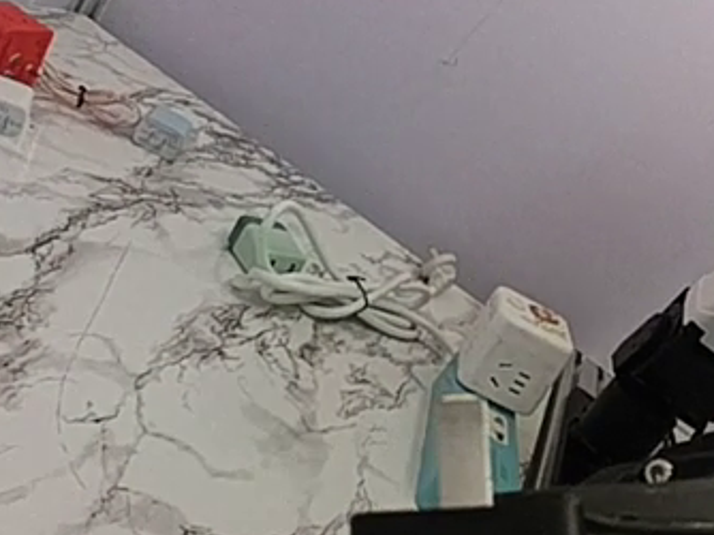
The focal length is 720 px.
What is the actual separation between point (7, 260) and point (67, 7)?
0.602 m

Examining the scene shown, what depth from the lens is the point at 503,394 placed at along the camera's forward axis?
0.455 meters

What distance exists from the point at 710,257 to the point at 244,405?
0.519 metres

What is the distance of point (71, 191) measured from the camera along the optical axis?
463 mm

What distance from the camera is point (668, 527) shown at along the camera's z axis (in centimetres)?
9.1

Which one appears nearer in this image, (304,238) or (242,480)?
(242,480)

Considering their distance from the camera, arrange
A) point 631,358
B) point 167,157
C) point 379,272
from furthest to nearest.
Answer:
point 379,272, point 167,157, point 631,358

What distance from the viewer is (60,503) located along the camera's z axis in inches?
10.03

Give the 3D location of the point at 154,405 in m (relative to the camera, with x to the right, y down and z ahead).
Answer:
(-0.098, 0.064, 0.335)

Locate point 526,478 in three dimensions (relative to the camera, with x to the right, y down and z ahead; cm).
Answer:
(11.5, 14.5, 47.1)

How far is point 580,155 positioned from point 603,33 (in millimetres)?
128

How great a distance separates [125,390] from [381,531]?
280mm

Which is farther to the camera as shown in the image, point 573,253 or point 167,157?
point 573,253

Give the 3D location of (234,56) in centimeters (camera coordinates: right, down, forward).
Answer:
(-14.7, -24.3, 81.4)

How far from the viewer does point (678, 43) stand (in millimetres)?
648

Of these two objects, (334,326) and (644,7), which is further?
(644,7)

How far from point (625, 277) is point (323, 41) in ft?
1.353

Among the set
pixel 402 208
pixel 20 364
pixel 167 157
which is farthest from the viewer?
pixel 402 208

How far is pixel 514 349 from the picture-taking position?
0.443m

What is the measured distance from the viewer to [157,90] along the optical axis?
0.732 meters

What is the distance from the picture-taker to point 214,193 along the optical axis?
587mm

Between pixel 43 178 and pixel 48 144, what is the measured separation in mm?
56

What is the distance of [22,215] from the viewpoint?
1.332 feet
